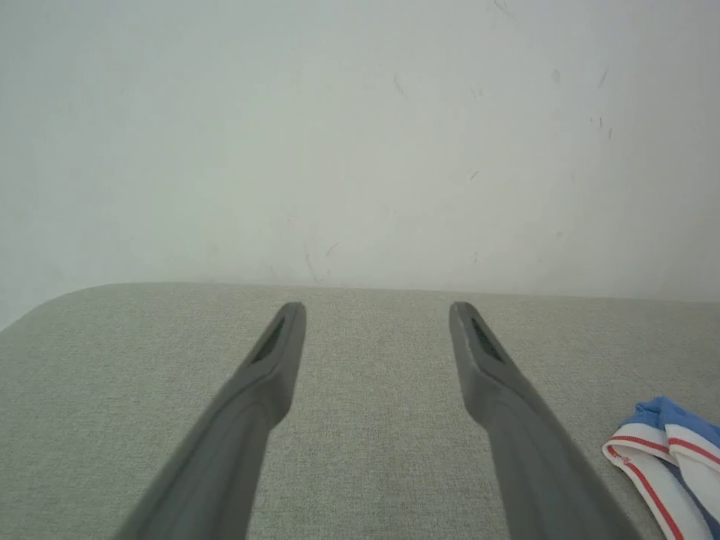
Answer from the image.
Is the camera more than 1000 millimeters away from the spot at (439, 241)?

Nope.

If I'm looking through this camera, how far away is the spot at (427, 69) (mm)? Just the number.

455

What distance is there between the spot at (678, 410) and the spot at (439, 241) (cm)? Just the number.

37.8

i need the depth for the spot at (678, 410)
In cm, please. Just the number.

23.6

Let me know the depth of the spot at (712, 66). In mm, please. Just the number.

432

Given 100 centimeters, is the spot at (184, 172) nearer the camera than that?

Yep.

